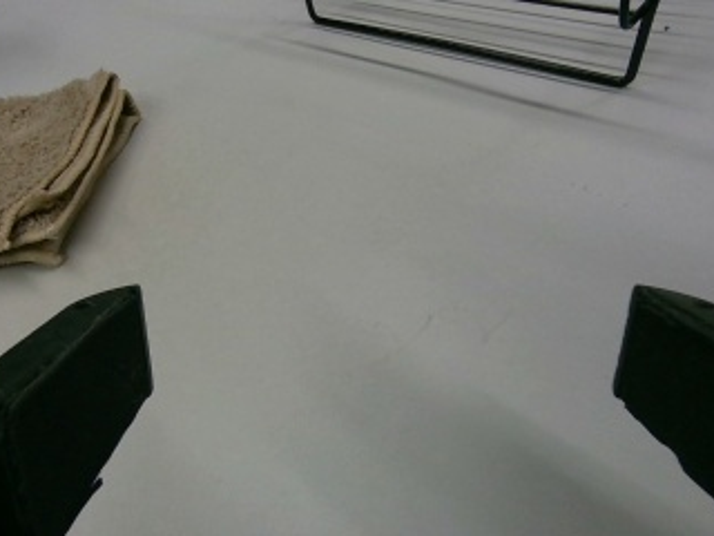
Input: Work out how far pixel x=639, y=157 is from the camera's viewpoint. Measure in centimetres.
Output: I'd say 19.3cm.
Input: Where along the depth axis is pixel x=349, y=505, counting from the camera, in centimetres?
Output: 12.9cm from the camera.
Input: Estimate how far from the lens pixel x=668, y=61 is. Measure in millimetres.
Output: It's about 228mm away.
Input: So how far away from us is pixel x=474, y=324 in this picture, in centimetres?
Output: It's 15.8cm away.
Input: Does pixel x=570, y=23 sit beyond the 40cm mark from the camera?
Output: nope
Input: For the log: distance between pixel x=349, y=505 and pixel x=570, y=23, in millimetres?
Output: Just about 263mm.
